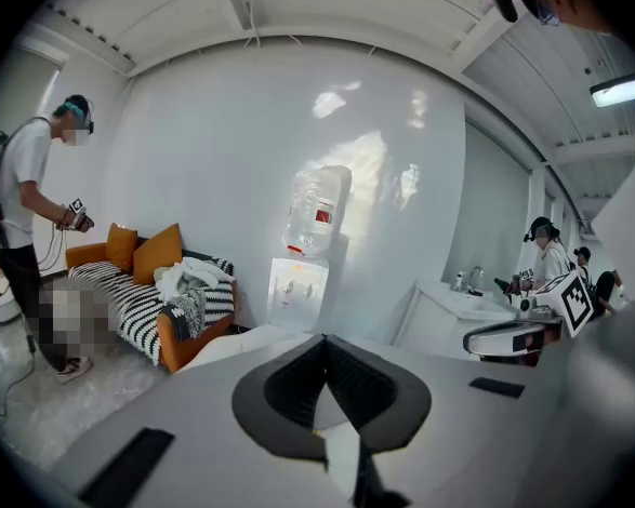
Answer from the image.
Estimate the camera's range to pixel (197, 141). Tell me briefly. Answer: The z-distance from the camera to pixel (197, 141) is 98.3 centimetres.
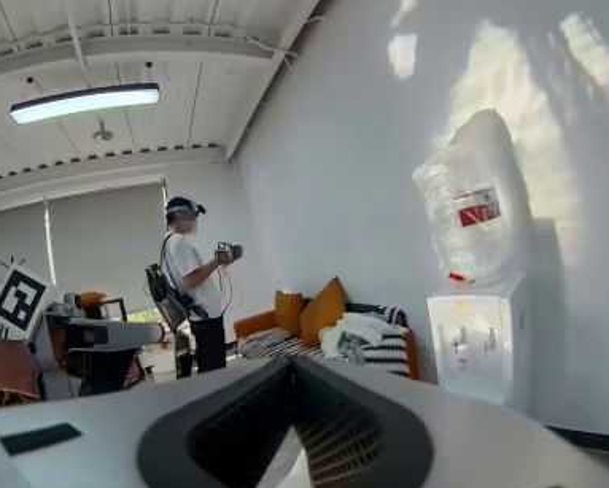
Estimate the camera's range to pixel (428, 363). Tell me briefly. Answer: The z-distance from the camera to pixel (428, 363) is 118.9 centimetres.
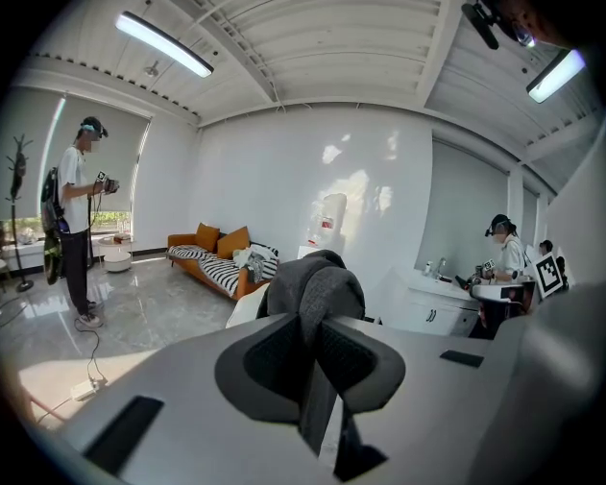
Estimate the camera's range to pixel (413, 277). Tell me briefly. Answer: The z-distance from the camera to pixel (413, 277) is 120.1 centimetres.
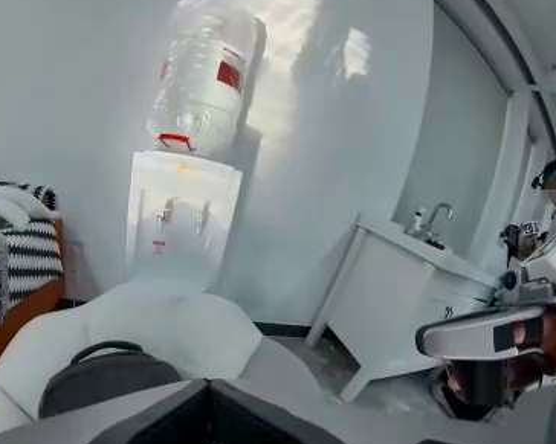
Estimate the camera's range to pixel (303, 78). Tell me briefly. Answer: The z-distance from the camera to pixel (303, 78) is 95.5 centimetres.
